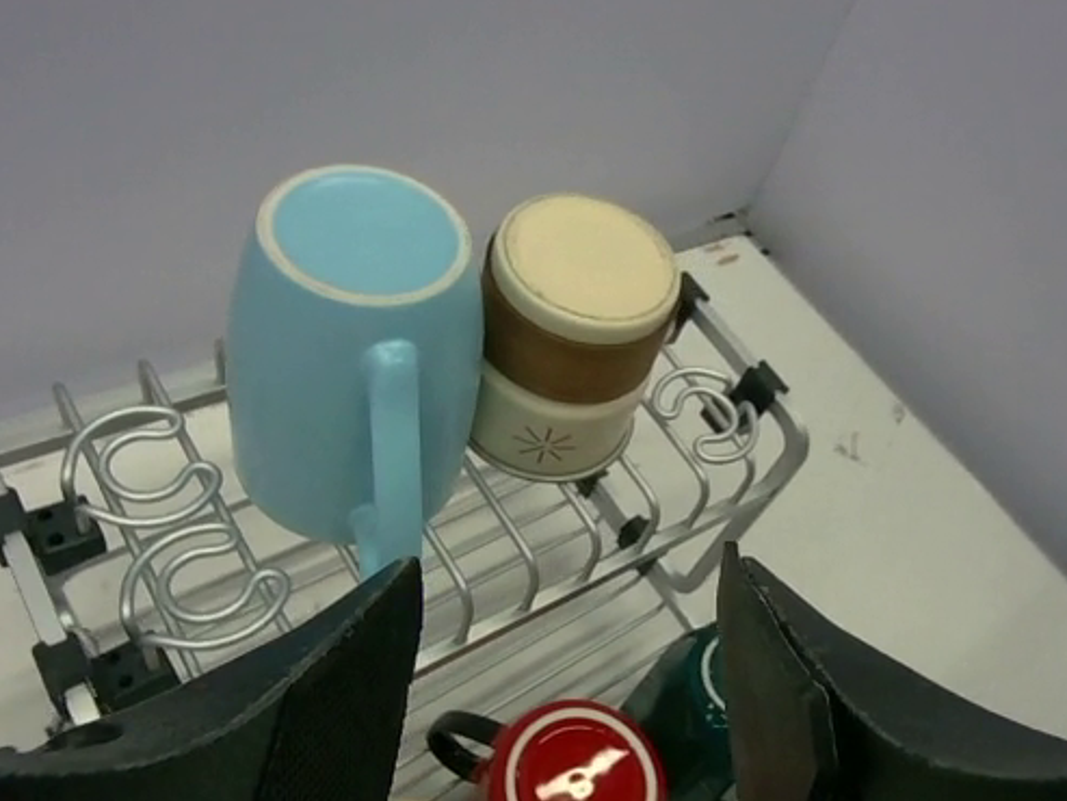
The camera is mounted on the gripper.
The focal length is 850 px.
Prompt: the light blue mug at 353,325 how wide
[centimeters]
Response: Approximately 7.4 cm.

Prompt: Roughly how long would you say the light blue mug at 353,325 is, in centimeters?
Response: Approximately 11.9 cm.

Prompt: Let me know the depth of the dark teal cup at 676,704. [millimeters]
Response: Approximately 401 mm.

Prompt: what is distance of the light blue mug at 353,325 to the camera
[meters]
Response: Approximately 0.222 m.

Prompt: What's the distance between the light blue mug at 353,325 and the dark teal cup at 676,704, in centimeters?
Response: Approximately 25.2 cm.

